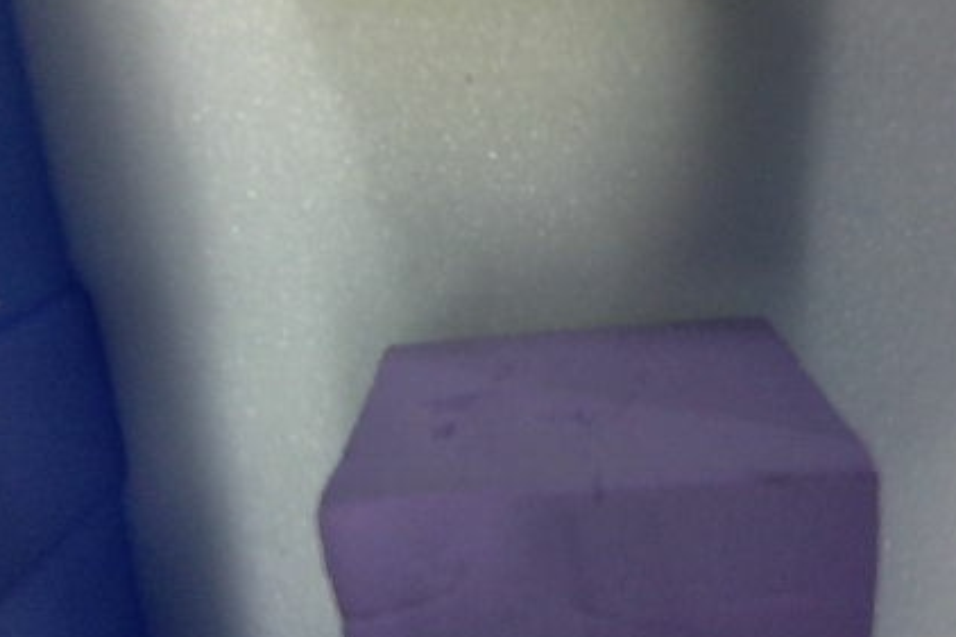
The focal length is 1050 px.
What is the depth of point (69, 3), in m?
0.17
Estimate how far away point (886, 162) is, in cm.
16.9
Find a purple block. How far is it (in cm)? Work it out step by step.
Location: (601, 536)
Endpoints: (334, 587), (873, 587)
Size in the image = 873 - 334 = 539 px
True size: about 5.3 cm
Distance = focal length * true size / size in the image = 1050 * 5.3 / 539 = 10.3 cm
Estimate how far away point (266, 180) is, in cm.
17.4
